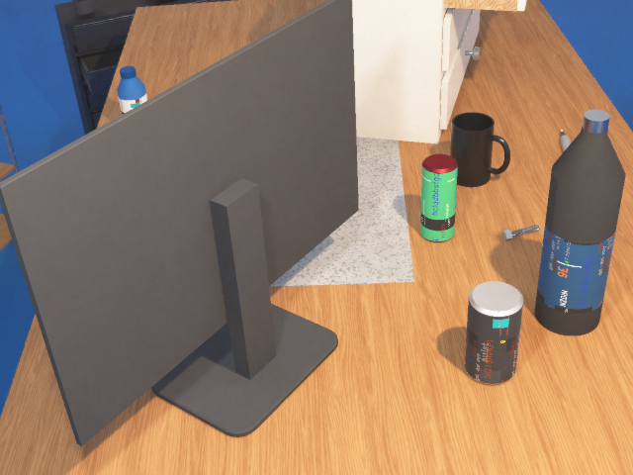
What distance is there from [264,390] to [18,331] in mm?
1283

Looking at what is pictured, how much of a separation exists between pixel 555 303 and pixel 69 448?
0.648 m

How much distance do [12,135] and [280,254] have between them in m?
2.200

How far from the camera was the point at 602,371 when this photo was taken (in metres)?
1.120

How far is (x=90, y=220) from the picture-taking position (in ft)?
2.768

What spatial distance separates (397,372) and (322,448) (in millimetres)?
157

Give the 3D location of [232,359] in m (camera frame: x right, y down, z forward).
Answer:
(-0.111, 0.163, 1.161)

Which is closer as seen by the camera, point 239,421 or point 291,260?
point 239,421

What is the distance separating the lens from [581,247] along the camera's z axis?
1.091 metres

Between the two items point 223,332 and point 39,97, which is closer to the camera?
point 223,332

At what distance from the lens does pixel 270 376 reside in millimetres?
1131

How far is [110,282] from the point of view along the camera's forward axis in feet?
2.933

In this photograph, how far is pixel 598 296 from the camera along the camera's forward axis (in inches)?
45.19

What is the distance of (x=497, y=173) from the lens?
1.474 m

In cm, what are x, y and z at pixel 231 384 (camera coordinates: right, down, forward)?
(-10.9, 19.0, 112.3)

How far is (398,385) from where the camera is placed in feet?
3.673

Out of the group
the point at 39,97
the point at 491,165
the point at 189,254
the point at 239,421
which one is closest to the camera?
the point at 189,254
